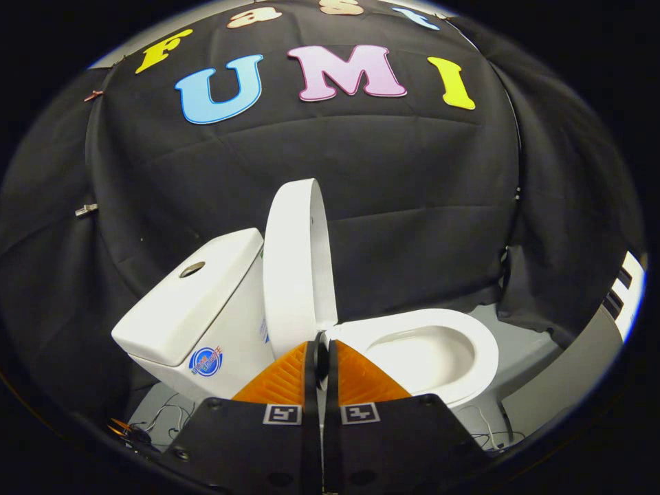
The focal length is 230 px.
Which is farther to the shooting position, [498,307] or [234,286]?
[498,307]

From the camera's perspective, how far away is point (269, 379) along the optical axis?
9.0 cm

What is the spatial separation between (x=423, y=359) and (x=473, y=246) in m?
0.63

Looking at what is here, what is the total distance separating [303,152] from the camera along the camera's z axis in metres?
0.63

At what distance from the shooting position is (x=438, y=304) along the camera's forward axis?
3.140 ft

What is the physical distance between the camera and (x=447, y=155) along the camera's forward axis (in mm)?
665

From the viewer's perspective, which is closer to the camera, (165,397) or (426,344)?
(426,344)

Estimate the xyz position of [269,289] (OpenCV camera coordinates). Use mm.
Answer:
(-38, 30, 137)

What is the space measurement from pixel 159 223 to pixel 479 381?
1.09m

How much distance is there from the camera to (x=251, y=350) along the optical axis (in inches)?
11.81

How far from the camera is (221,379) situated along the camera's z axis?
0.21 metres

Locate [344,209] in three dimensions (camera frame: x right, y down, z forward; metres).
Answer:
(0.048, -0.143, 0.722)

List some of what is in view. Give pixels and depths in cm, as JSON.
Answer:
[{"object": "tank", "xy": [192, 302], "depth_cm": 21.1}]

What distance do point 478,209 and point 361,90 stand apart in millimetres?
677

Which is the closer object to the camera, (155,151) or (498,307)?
(155,151)

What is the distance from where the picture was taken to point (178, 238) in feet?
2.27

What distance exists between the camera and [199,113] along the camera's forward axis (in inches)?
20.40

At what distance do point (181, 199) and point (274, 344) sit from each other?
73.9 cm
